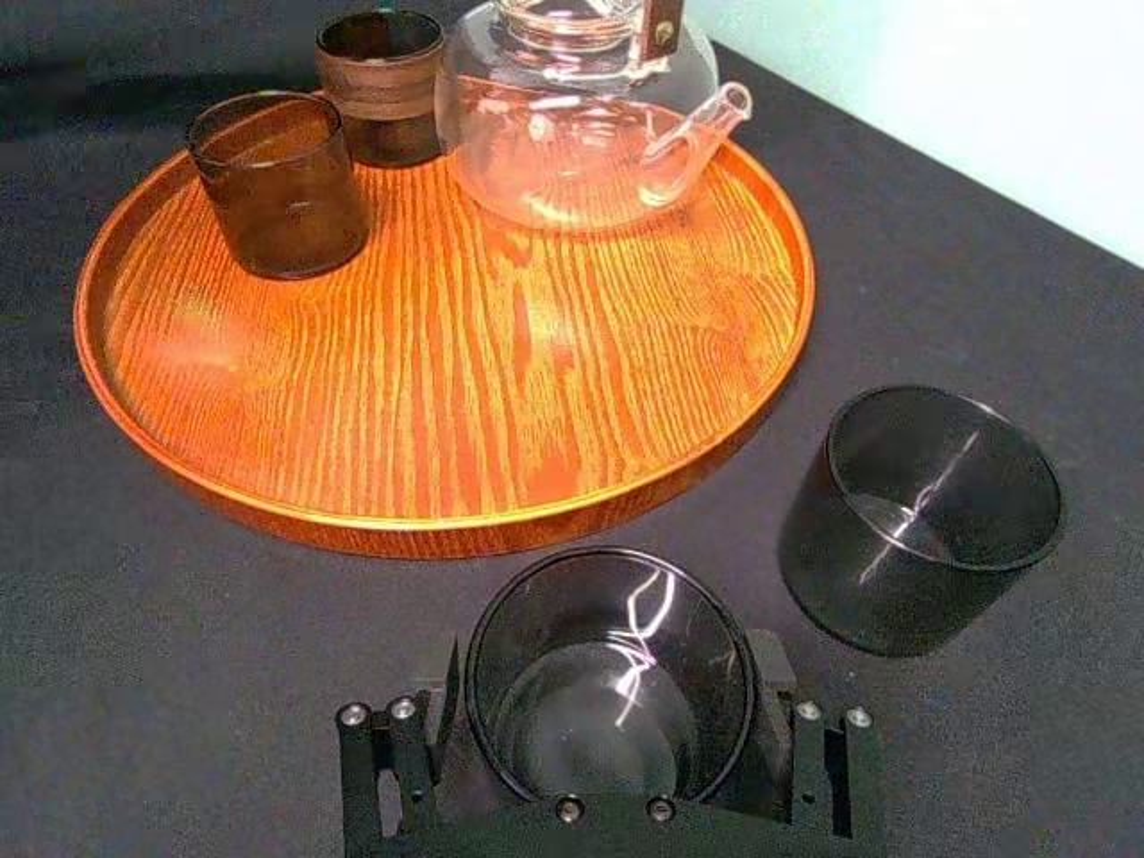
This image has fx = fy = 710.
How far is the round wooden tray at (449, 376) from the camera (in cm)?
27.9
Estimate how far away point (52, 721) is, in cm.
20.3
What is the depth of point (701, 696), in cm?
18.3
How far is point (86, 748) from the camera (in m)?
0.198
